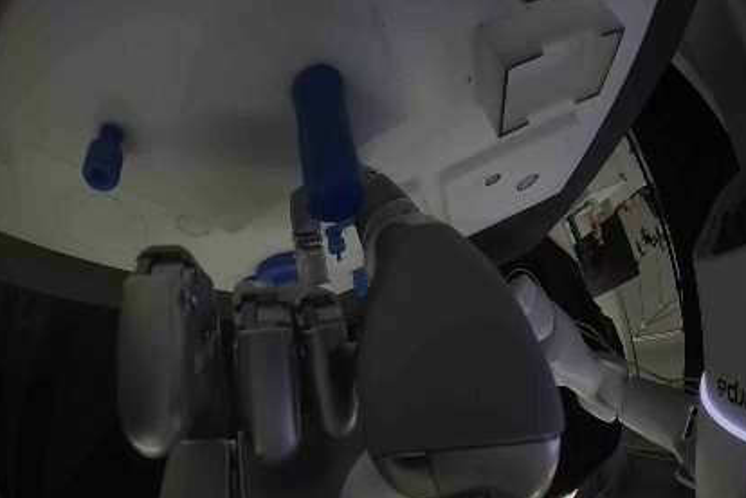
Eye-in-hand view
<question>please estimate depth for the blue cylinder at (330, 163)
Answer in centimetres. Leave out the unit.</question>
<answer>5.8</answer>
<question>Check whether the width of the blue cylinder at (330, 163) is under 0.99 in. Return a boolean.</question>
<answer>True</answer>
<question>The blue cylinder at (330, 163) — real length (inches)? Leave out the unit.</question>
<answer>1.6</answer>
